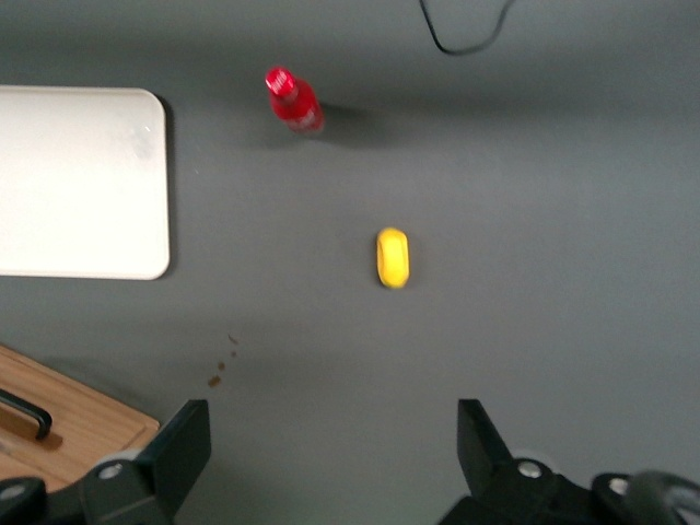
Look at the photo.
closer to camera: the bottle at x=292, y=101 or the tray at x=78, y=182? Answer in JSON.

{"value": "bottle"}

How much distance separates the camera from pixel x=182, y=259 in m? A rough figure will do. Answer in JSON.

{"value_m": 0.62}

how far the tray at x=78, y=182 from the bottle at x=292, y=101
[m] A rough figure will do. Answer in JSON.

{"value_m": 0.38}

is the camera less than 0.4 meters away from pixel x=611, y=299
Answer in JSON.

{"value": false}

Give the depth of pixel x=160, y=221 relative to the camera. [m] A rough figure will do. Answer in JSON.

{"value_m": 0.61}

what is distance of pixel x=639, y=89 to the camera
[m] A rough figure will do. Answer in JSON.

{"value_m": 0.58}

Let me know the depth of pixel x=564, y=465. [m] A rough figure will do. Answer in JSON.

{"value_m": 0.66}

